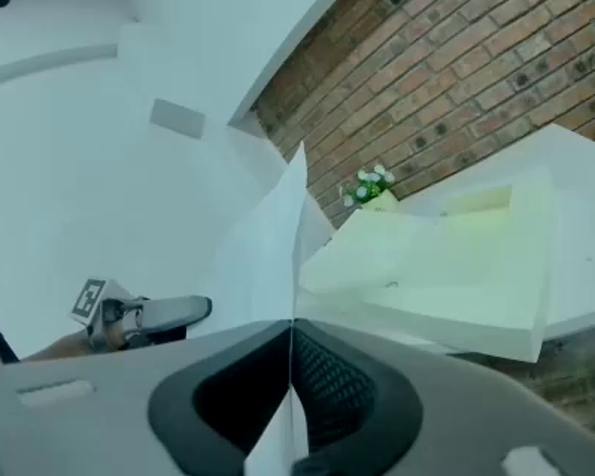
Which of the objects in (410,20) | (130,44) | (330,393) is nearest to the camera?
(330,393)

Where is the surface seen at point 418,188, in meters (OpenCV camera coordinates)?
(0.430, -0.167, 0.729)

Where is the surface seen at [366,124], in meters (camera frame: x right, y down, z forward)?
(0.242, -0.391, 0.703)

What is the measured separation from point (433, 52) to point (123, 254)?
1.12 metres

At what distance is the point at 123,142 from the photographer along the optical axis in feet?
2.18

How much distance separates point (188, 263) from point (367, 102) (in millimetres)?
810

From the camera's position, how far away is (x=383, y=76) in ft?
1.90

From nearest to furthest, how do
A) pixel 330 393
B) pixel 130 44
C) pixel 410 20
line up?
pixel 330 393, pixel 410 20, pixel 130 44

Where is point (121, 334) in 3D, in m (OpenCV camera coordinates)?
(-0.189, 0.110, 0.201)

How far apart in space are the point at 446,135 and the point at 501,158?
0.18 m

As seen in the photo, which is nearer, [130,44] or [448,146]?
[448,146]

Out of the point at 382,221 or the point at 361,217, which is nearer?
the point at 382,221

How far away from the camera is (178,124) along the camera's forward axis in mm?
801

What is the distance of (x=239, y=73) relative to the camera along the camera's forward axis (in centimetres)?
67.7

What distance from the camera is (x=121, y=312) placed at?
213mm

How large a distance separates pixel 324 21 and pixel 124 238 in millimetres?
977

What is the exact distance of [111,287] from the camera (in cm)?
22.1

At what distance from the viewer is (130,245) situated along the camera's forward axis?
61.6 cm

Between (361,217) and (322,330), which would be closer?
(322,330)

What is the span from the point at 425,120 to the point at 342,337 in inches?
29.56

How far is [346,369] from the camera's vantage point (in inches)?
2.94

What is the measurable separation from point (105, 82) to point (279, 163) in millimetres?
878

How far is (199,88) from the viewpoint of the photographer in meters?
0.80
